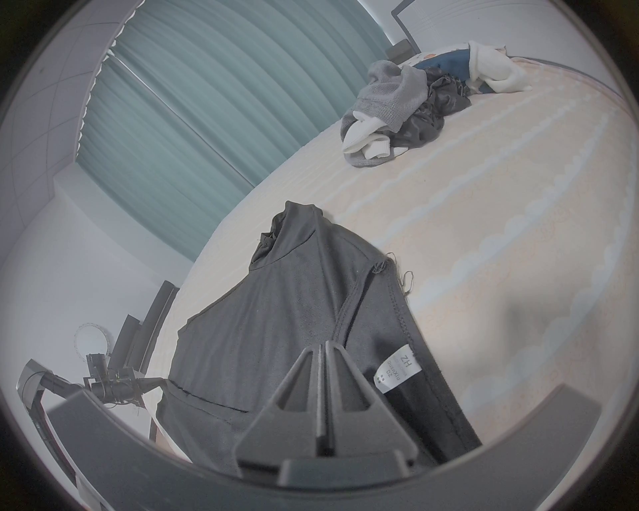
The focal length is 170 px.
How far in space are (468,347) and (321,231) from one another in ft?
0.592

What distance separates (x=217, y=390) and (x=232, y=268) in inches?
11.58

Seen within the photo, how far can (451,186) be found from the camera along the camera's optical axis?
0.481 feet

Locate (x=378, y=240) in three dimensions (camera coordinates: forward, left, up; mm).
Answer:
(173, -62, 16)

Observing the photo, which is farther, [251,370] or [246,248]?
[246,248]

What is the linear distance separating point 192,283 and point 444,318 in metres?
0.958

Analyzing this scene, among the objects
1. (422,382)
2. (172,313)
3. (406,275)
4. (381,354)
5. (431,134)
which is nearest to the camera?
(422,382)

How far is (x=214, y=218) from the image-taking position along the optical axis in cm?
173.6

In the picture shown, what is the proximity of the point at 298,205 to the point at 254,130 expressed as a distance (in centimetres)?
131.6

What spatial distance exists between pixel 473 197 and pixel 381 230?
0.100 meters

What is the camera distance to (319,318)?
157 millimetres

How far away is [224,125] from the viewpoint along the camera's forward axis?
3.607ft

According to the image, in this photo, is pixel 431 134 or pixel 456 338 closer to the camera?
pixel 456 338

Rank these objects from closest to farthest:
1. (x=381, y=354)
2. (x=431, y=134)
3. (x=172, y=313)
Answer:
(x=381, y=354), (x=431, y=134), (x=172, y=313)

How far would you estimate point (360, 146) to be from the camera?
261mm

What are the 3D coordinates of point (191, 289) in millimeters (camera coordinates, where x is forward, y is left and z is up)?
(681, 589, -153)

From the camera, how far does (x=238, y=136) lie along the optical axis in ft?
3.867

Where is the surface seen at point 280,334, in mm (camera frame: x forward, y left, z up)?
(175, 42, -85)

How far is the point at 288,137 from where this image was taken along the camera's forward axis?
1.208 metres

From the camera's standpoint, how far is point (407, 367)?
9.0 cm

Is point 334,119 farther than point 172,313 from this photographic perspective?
Yes

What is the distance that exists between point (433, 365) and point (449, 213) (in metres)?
0.129

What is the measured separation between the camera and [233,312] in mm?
272
